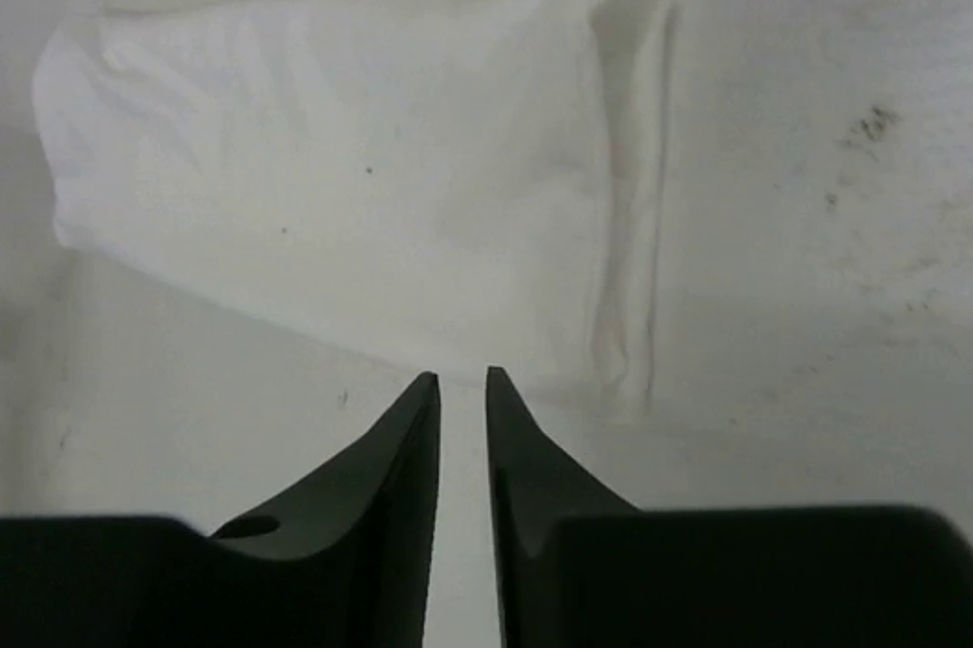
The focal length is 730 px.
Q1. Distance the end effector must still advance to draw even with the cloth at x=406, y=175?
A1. The cloth at x=406, y=175: 0.111m.

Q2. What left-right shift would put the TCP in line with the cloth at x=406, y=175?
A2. 0.022m left.

